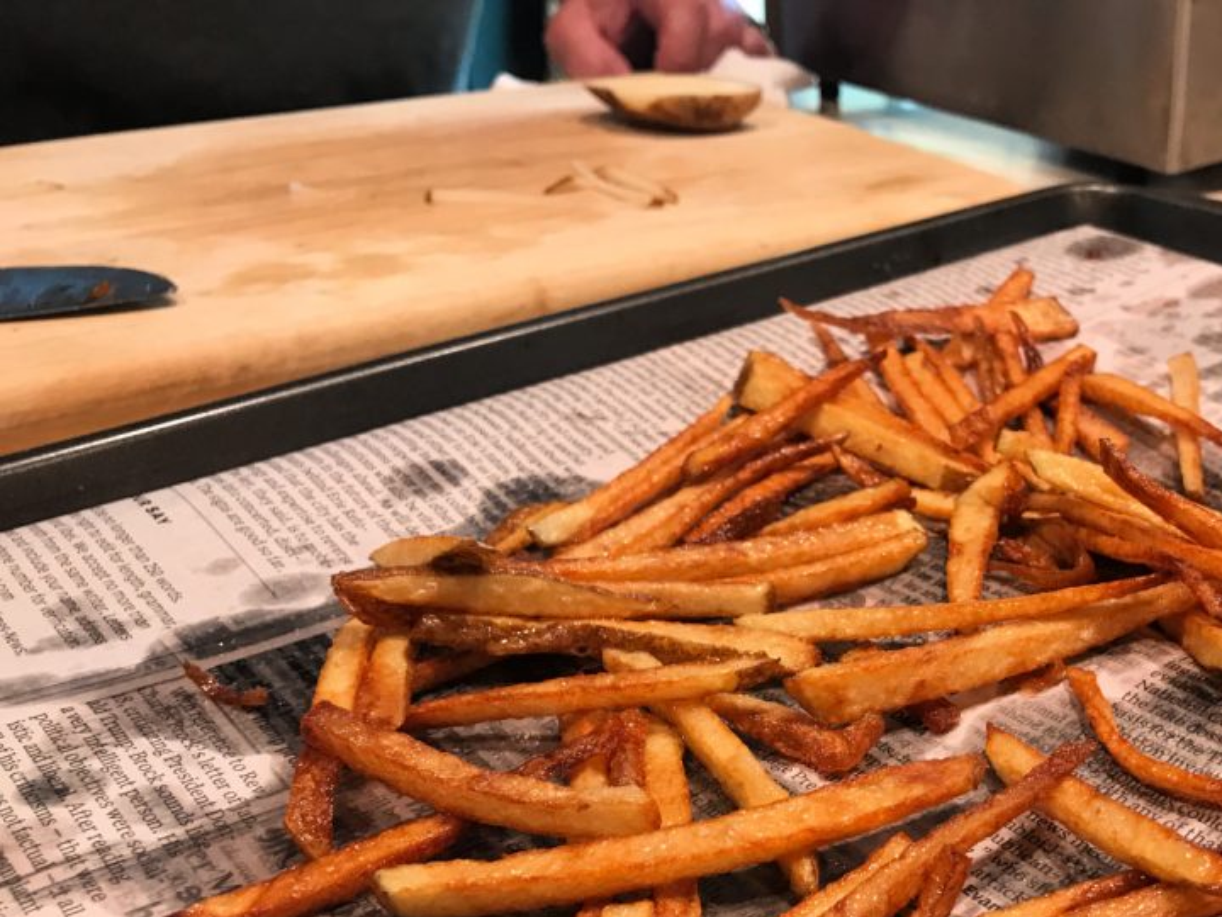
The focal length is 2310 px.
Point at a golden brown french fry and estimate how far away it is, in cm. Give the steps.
Position in the image: (671, 846)
Edges: (389, 909), (980, 778)
Apparent size = √((980 − 389)² + (909 − 778)²) = 605 px
Physical size ≈ 10.7 cm
Depth = focal length × physical size ÷ apparent size = 2310 × 10.7 ÷ 605 = 40.9 cm
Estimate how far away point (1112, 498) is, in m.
0.505
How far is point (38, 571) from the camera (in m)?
0.522
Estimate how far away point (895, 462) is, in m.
0.562
